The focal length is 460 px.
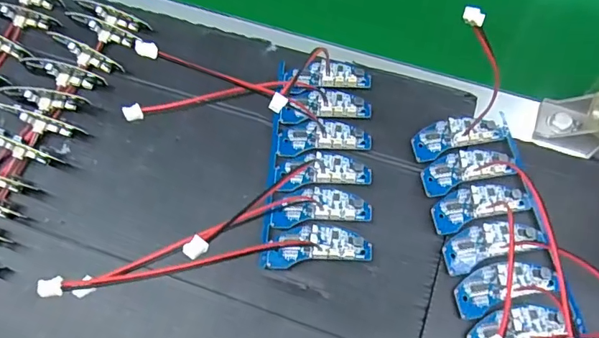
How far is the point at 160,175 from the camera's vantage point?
332mm

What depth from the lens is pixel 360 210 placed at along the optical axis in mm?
301

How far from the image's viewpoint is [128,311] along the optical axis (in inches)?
11.41

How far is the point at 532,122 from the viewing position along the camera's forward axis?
0.334 metres

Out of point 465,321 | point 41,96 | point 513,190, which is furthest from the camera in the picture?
point 41,96

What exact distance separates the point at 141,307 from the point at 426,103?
0.240 m

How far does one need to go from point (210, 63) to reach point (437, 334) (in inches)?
9.89

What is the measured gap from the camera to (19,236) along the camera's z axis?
317 mm

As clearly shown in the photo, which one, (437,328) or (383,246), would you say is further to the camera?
(383,246)

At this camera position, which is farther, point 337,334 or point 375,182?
point 375,182

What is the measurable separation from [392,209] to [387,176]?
0.92 inches

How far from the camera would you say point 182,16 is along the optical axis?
398 mm

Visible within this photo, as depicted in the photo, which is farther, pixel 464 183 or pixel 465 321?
pixel 464 183

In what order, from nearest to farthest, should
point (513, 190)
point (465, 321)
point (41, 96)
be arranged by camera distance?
point (465, 321), point (513, 190), point (41, 96)

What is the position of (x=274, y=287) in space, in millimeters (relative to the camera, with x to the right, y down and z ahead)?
(-15, 74, 289)

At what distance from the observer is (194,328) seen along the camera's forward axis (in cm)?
28.2

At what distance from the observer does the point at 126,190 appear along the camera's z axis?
32.8 cm

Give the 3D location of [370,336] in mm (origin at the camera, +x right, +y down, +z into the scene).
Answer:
(42, 100, 273)

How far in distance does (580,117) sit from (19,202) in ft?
1.305

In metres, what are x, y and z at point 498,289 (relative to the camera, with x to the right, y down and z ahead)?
(0.120, 0.072, 0.271)

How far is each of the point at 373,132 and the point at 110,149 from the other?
191mm

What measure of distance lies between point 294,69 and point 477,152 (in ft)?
0.488

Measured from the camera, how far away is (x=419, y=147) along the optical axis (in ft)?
1.036
